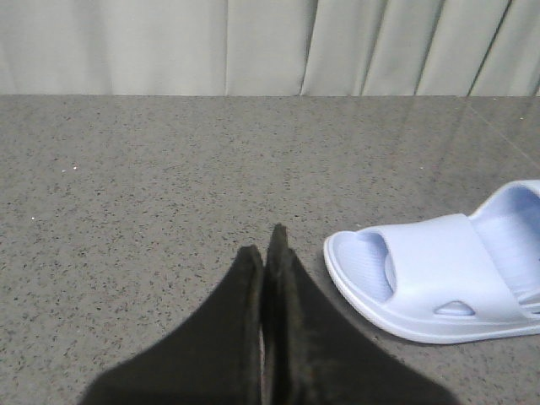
depth from camera for point (140, 361)
[millimetres] Tell me briefly.
Answer:
Roughly 62 mm.
depth from camera for point (527, 69)
[millimetres] Tell me briefly.
Answer:
Roughly 691 mm.
depth from camera for point (172, 99)
[millimetres] Tell me briefly.
Answer:
Roughly 614 mm.
depth from camera for point (201, 189)
[millimetres] Tell me briefly.
Answer:
Roughly 451 mm.
depth from camera for point (486, 261)
[millimetres] Tell me briefly.
Answer:
Roughly 315 mm.
depth from camera for point (134, 80)
[millimetres] Tell me briefly.
Answer:
Roughly 601 mm.
Straight-line distance, point (201, 189) to point (527, 69), in millimetres? Tell me briefly.
Answer:
My estimate is 590 mm.
